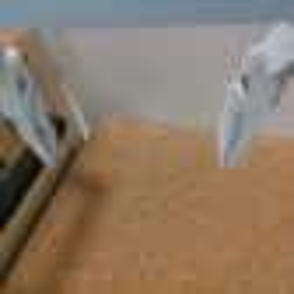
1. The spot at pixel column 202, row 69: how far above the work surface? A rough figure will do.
122 mm
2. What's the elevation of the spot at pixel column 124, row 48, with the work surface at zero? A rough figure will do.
152 mm
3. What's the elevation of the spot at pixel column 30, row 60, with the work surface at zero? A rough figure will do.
194 mm
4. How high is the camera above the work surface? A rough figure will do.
478 mm
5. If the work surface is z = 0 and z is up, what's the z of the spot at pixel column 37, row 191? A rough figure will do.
21 mm
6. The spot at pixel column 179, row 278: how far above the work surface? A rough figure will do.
0 mm
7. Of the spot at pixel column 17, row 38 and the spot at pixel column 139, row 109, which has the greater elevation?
The spot at pixel column 17, row 38
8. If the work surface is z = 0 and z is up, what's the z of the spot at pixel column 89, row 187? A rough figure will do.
0 mm
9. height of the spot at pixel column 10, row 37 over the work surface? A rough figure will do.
227 mm
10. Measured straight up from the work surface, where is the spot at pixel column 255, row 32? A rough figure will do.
186 mm
